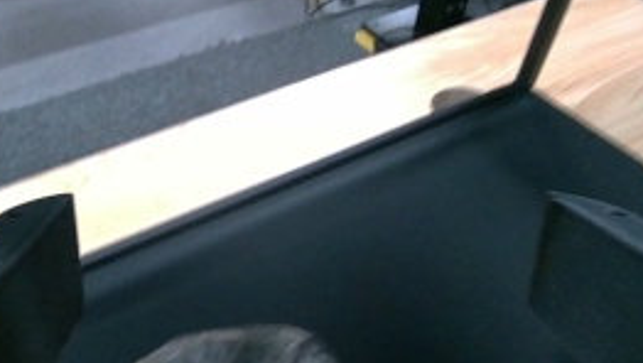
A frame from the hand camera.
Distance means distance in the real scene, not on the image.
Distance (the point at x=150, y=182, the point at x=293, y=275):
118 millimetres
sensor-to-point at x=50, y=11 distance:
1769 millimetres
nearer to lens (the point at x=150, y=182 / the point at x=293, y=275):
the point at x=293, y=275
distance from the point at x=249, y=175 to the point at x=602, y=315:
280 millimetres
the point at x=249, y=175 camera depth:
354 millimetres
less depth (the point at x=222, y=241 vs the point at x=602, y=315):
the point at x=602, y=315
